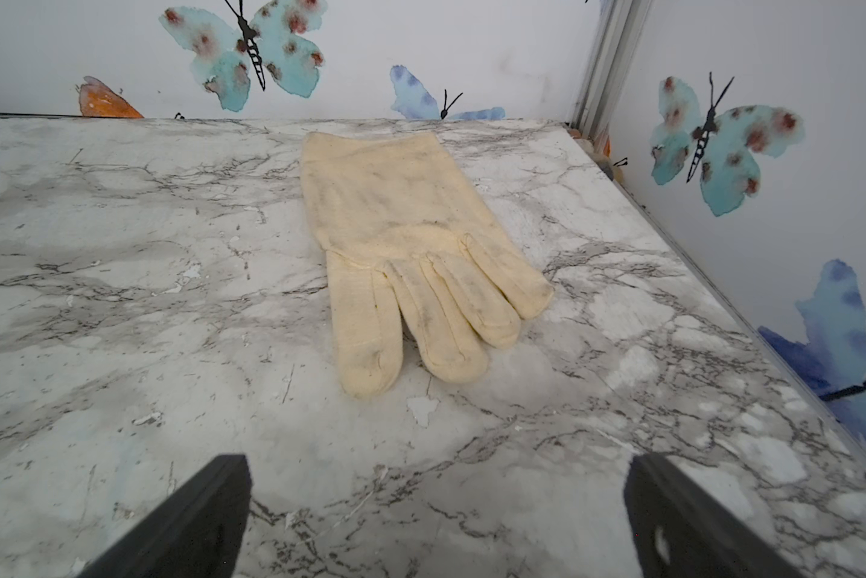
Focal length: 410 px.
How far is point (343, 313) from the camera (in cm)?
22.4
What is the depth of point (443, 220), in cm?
29.1
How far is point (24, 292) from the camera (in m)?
0.230
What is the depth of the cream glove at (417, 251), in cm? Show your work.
True size ≈ 12.4 cm
Edges: (326, 269), (506, 234)
Size in the image = √((506 − 326)² + (269 − 234)²) = 183 px
Distance = focal length × true size ÷ size in the image = 410 × 12.4 ÷ 183 = 27.8 cm
